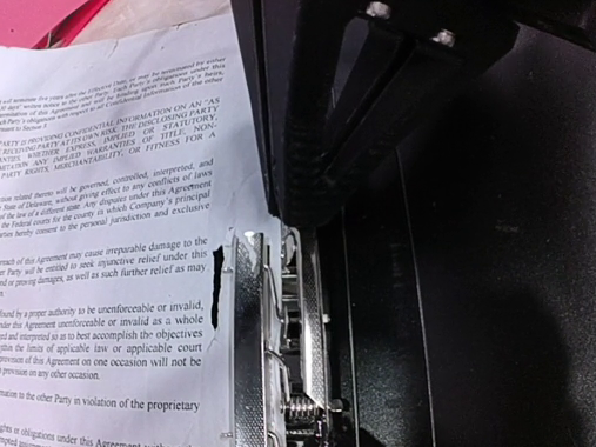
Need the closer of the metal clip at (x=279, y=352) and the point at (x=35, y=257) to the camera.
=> the metal clip at (x=279, y=352)
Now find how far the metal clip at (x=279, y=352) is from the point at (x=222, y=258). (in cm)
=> 3.7 cm
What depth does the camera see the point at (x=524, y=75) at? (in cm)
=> 13.7 cm
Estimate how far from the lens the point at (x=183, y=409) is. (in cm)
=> 10.7 cm
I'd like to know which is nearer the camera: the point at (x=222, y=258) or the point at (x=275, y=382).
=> the point at (x=275, y=382)
